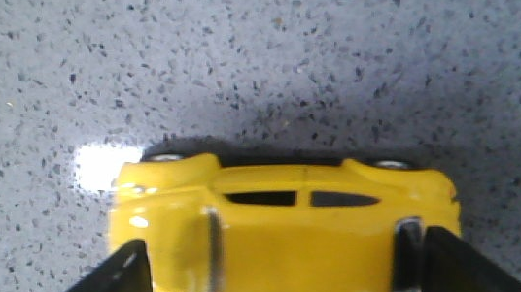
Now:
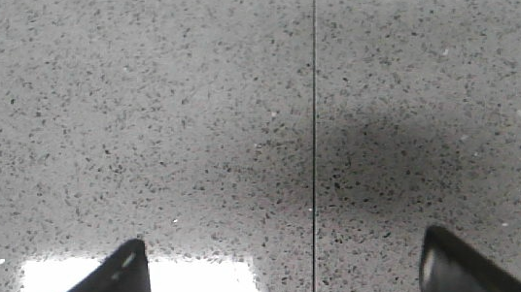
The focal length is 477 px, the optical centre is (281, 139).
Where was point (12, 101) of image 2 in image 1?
[70, 78]
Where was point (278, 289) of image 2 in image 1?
out of view
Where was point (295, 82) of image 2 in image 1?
out of view
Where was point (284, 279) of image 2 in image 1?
out of view
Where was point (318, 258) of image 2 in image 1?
out of view
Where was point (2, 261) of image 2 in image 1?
out of view
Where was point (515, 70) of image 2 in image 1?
out of view
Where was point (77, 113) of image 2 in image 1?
[186, 106]
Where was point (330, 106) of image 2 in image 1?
out of view
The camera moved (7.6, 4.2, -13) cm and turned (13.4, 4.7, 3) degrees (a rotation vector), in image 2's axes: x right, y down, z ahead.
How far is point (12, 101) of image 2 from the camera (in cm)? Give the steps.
In image 1: (70, 78)
Lens distortion: small
Without the rotation = (70, 78) rotated by (-13.4, -4.7, -3) degrees = (21, 203)
Shift in y = 203 - 101 = 102 px
Pixels from centre = 203 - 139 = 64 px
Depth = (focal length × move down - pixels from centre × move ahead) / shift = (477 × 4.2 - 64 × (-13)) / 102 = (2003.4 - (-832)) / 102 = 2835.4 / 102 = 27.8 cm
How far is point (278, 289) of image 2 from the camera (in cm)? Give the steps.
In image 1: out of view, so can't triangulate
Estimated depth ≈ 27.4 cm
